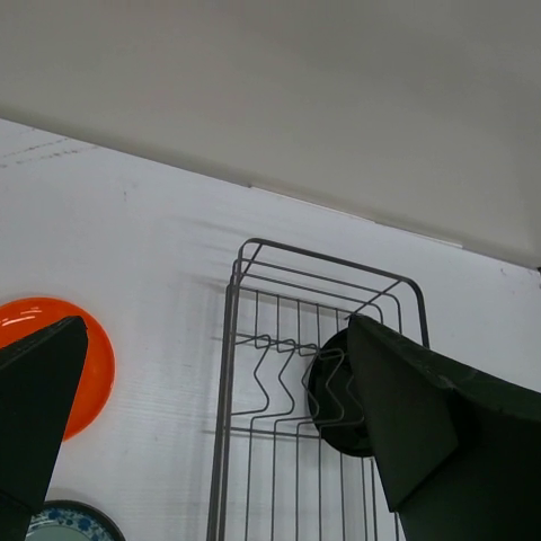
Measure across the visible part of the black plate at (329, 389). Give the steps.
Physical size ≈ 13.2 cm
Edge pixels: (323, 346), (345, 453)
Apparent size = √((345 - 323)² + (453 - 346)²) = 109 px
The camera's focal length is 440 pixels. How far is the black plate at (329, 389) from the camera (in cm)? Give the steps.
Depth = focal length · physical size / apparent size = 440 · 13.2 / 109 = 53.3 cm
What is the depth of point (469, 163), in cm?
60.1
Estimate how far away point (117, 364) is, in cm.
48.8
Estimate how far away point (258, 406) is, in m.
0.53
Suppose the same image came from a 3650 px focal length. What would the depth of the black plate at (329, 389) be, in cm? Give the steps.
Depth = focal length · physical size / apparent size = 3650 · 13.2 / 109 = 442.0 cm
